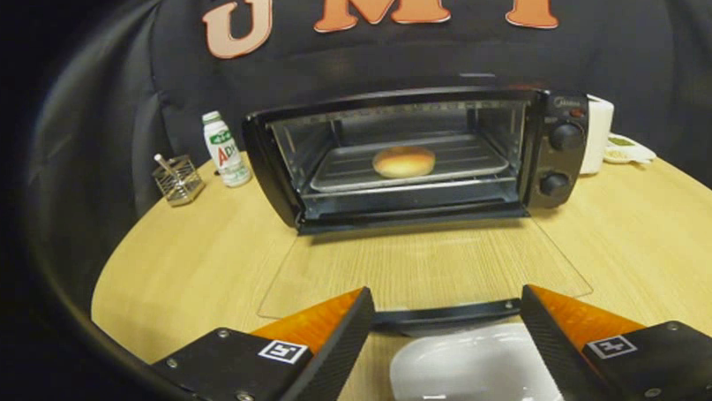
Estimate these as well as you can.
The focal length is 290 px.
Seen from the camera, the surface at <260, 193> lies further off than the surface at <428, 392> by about 37.8 cm.
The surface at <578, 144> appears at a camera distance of 21.4 cm.
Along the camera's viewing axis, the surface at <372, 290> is 25.7 cm out.
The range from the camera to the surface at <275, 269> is 31.1 cm.
